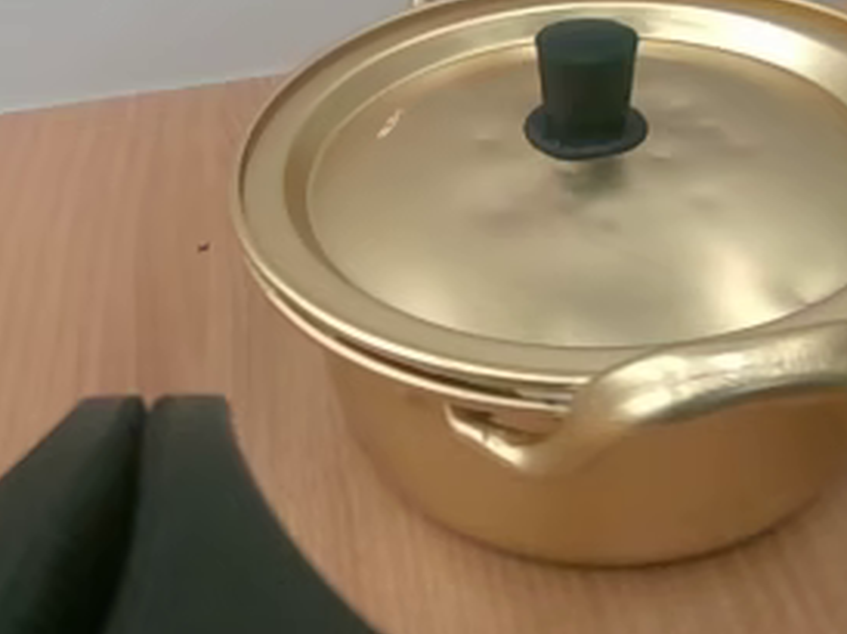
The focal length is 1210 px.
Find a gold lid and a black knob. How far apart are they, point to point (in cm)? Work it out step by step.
Gold lid: at (814, 174), depth ≈ 26.1 cm
Black knob: at (588, 119), depth ≈ 26.9 cm
Gap in the image plane ≈ 4.9 cm
Depth gap = 26.9 - 26.1 = 0.8 cm
Total distance = √(gap in the image plane² + depth gap²) = √(4.9² + 0.8²) = 5.0 cm
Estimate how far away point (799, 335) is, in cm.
18.9
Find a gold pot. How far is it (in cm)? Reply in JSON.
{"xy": [616, 264], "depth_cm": 24.5}
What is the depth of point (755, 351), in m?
0.19
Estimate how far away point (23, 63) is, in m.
0.49
